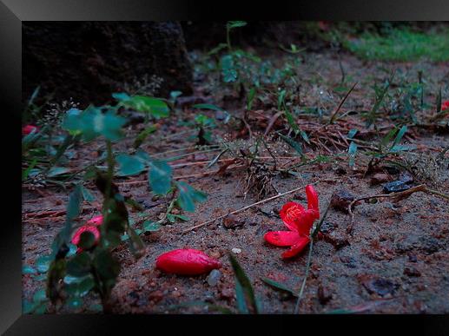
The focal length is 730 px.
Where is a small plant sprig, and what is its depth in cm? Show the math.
Location: (114, 206)
Edges: (75, 303), (140, 98)
Apparent size = sqrt((140 - 75)**2 + (303 - 98)**2) = 215 px
Real size ~ 14.4 cm
Depth = focal length * real size / apparent size = 730 * 14.4 / 215 = 48.9 cm
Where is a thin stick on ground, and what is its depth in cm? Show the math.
Location: (247, 207)
Edges: (182, 231), (320, 181)
Apparent size = sqrt((320 - 182)**2 + (231 - 181)**2) = 147 px
Real size ~ 13.2 cm
Depth = focal length * real size / apparent size = 730 * 13.2 / 147 = 65.6 cm
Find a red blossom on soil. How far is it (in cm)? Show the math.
Location: (296, 224)
Edges: (281, 255), (314, 189)
Apparent size = sqrt((314 - 281)**2 + (255 - 189)**2) = 74 px
Real size ~ 5.9 cm
Depth = focal length * real size / apparent size = 730 * 5.9 / 74 = 58.2 cm
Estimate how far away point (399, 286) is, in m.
0.53
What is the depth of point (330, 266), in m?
0.56
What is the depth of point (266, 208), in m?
0.67
